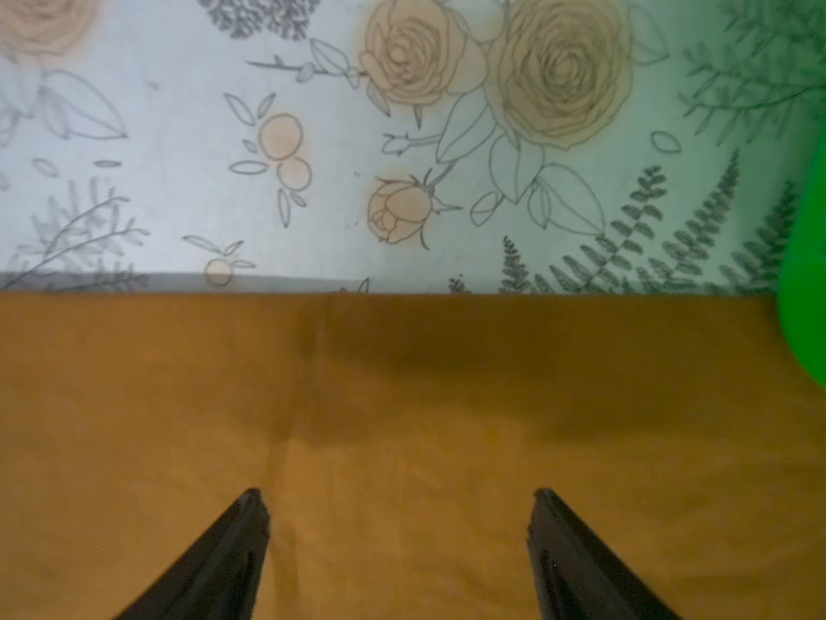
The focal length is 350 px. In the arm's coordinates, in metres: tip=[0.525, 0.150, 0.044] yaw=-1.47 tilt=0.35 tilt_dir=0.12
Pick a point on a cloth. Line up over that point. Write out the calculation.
Cloth: at (97, 416)
Going straight down, the gripper lands at: (399, 468)
Offset right in the picture: about -0.098 m
Offset up in the picture: about 0.016 m
Picture right, in the arm's axes = (cos(yaw), sin(yaw)) = (cos(-1.47), sin(-1.47)) = (0.101, -0.995)
Picture up, in the arm's axes = (-sin(yaw), cos(yaw)) = (0.995, 0.101)
Move = offset right * picture right + offset up * picture up = -0.098 * (0.101, -0.995) + 0.016 * (0.995, 0.101) = (0.006, 0.099) m
Goal = tip + move = (0.525, 0.150) + (0.006, 0.099) = (0.531, 0.249) m
Length of the move = sqrt(0.006^2 + 0.099^2) = 0.099 m
Lined up before the move (within 0.02 m)? 0.099 >= 0.02, so no
